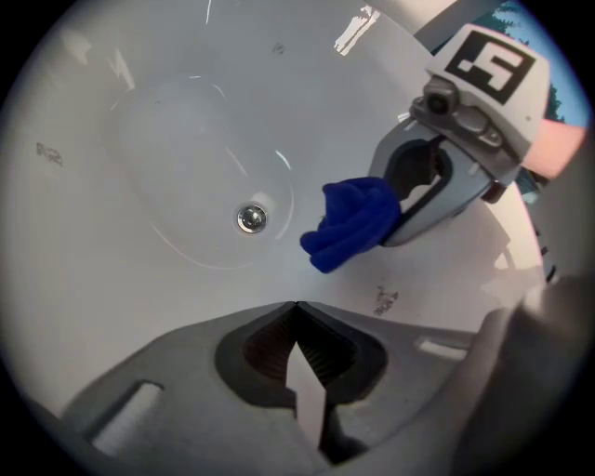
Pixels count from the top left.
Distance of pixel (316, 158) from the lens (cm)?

30 cm, roughly.

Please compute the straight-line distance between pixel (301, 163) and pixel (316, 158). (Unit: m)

Roughly 0.04 m in a straight line.

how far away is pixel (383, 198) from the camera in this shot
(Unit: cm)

Roughly 8 cm from the viewpoint.

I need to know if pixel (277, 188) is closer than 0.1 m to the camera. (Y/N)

N

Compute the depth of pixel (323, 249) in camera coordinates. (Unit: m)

Depth: 0.10 m.

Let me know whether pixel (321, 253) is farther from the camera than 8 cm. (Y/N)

Y

